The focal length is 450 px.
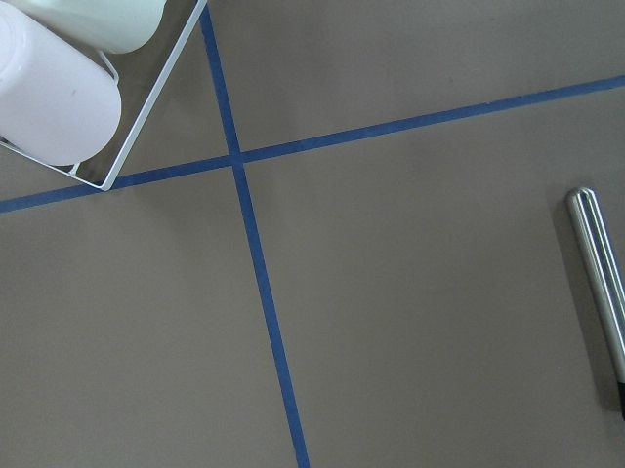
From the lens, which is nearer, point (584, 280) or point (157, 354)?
point (157, 354)

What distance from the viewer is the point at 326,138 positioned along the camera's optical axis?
1.311 ft

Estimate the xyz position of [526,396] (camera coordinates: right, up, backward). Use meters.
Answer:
(0.188, -0.140, -0.398)

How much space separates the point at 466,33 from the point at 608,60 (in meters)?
0.140

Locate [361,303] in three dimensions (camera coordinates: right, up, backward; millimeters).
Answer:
(42, -58, -392)

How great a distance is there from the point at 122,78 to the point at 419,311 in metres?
0.324

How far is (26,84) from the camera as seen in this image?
23.1 cm

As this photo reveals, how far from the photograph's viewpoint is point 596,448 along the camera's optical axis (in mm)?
400

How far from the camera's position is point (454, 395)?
39.3cm

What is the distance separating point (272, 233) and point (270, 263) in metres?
0.026

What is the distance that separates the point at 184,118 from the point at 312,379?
0.249m

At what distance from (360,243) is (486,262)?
0.374ft

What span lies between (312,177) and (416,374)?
193 mm

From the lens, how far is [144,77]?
1.273 ft

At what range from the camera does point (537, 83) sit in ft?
1.372

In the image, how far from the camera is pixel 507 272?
0.404 meters

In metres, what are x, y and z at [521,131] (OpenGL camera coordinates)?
(0.190, 0.096, -0.414)

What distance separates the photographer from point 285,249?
1.280ft

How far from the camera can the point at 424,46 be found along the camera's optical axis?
41.2cm

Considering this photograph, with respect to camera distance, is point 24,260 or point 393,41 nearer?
point 24,260
